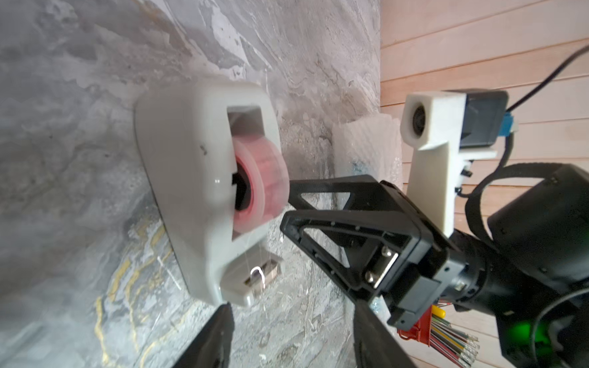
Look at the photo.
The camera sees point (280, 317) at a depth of 8.6 inches.
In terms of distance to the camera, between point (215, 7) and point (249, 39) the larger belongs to point (249, 39).
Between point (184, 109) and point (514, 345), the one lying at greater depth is point (514, 345).
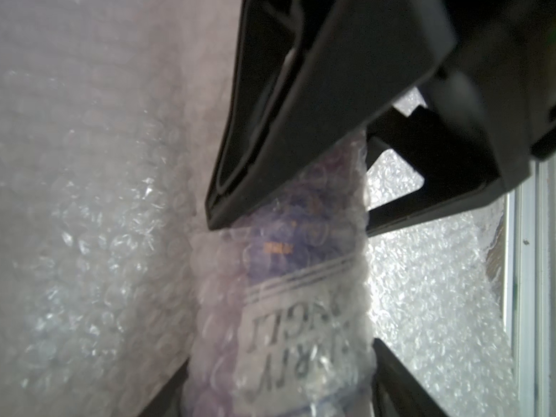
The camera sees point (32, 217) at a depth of 4.1 inches.
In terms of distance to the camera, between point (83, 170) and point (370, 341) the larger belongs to point (83, 170).
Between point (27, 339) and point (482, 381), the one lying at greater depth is point (482, 381).
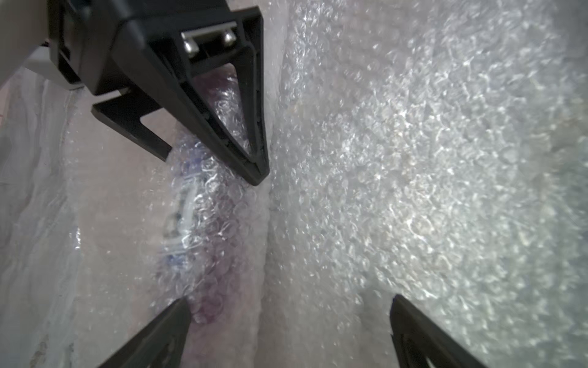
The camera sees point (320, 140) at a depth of 5.8 inches.
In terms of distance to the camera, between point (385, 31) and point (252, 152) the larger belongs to point (385, 31).
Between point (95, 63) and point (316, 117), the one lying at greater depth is point (316, 117).
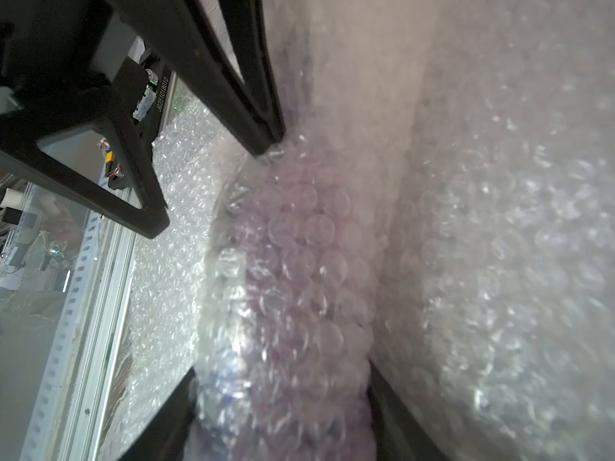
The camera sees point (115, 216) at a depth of 3.9 inches.
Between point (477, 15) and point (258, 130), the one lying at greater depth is point (477, 15).
